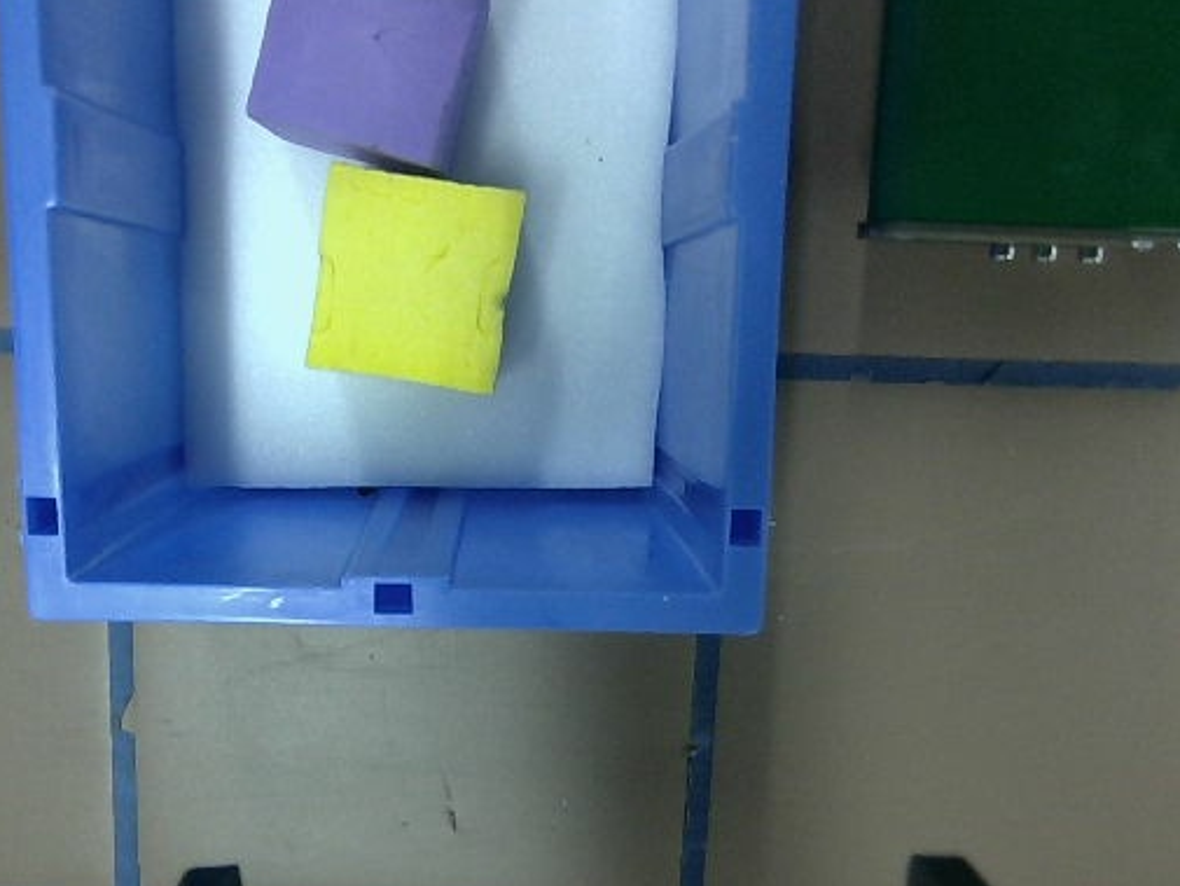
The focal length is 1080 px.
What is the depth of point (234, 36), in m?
0.37
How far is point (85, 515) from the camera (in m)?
0.31
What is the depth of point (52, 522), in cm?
29.4
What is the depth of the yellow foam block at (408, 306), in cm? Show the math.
Actual size ≈ 6.0 cm
Opposite edges: (397, 378), (428, 179)
Size in the image = √((428 - 397)² + (378 - 179)²) = 201 px
Depth = focal length · actual size / size in the image = 1080 · 6.0 / 201 = 32.2 cm
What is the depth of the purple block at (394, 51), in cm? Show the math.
Actual size ≈ 6.1 cm
Opposite edges: (268, 23), (473, 69)
Size in the image = √((473 - 268)² + (69 - 23)²) = 210 px
Depth = focal length · actual size / size in the image = 1080 · 6.1 / 210 = 31.4 cm
